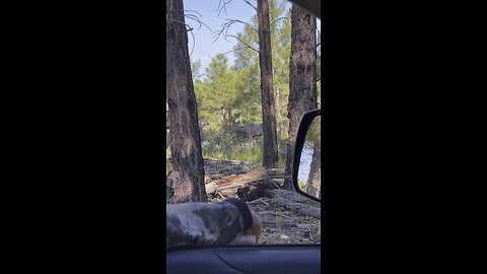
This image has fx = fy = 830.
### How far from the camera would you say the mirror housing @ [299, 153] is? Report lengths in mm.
1992 mm

